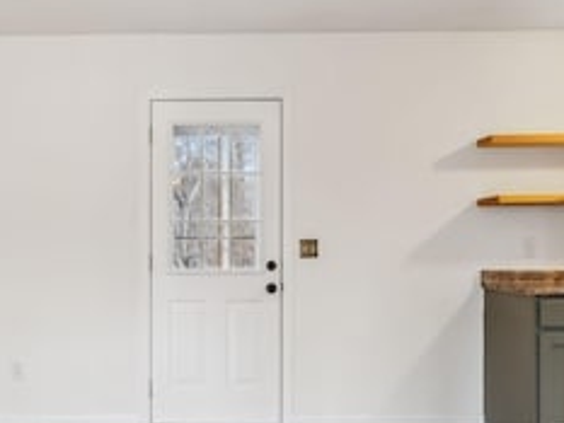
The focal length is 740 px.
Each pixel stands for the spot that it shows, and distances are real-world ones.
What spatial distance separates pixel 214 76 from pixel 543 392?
8.41 ft

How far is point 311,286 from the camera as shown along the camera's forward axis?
15.0 ft

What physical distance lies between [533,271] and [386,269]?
844 mm

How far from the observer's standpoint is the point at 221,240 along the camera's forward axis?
456 centimetres

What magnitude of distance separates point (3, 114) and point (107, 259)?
1096 mm

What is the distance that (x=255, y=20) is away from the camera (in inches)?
170

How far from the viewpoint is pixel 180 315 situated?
451 cm

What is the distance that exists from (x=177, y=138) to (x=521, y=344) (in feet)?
7.49

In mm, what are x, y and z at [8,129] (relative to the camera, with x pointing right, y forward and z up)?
(-1682, 4399, 505)

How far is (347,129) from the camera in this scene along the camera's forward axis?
4632 millimetres

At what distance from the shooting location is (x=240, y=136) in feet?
15.1

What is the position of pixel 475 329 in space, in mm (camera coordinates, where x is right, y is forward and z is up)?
(1149, 4650, -728)

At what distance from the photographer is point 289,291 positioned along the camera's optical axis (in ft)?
14.9

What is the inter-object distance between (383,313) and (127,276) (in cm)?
158

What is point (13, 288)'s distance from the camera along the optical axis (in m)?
4.37

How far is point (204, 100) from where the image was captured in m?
4.54

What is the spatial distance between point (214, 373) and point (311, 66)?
1.97m

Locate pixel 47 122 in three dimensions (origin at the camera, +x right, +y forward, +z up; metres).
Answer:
(-1.45, 4.43, 0.55)
